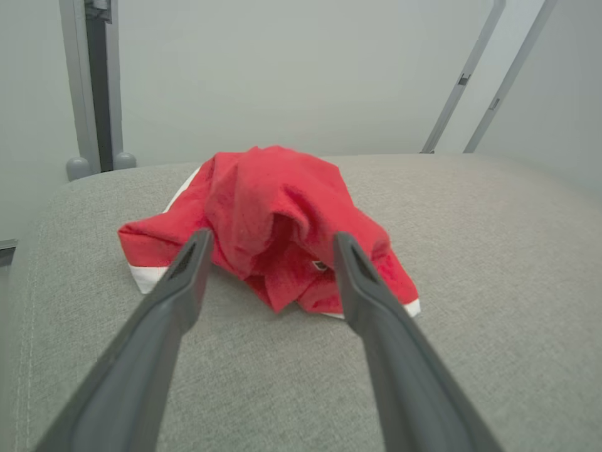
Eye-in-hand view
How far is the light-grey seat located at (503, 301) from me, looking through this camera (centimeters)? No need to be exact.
25 centimeters.
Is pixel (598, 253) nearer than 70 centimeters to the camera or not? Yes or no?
Yes.
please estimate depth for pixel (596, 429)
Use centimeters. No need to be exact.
19 centimeters.
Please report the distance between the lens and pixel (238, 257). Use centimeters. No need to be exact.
17 centimeters.
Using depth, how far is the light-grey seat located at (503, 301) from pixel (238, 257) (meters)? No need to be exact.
0.22 meters.
